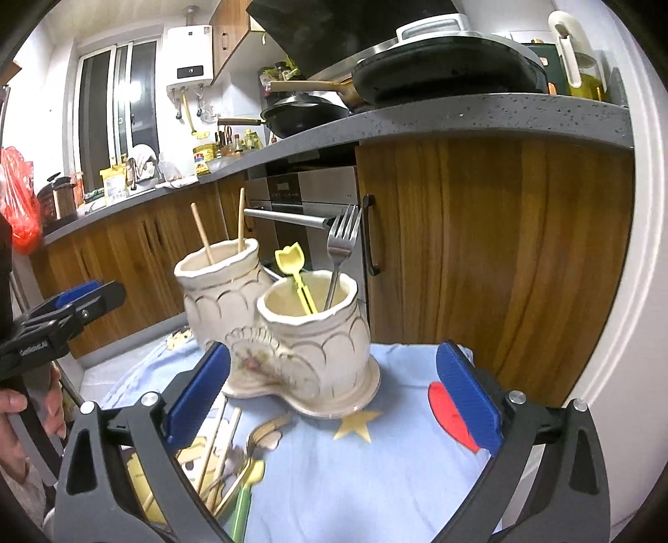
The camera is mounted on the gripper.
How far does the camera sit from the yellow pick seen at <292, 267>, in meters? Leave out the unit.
0.227
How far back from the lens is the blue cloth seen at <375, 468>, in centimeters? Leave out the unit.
16.1
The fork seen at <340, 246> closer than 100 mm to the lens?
nope
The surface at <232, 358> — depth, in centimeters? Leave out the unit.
20.6
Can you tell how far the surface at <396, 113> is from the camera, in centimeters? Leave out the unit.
29.5
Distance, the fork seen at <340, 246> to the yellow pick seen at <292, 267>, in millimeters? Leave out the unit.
47
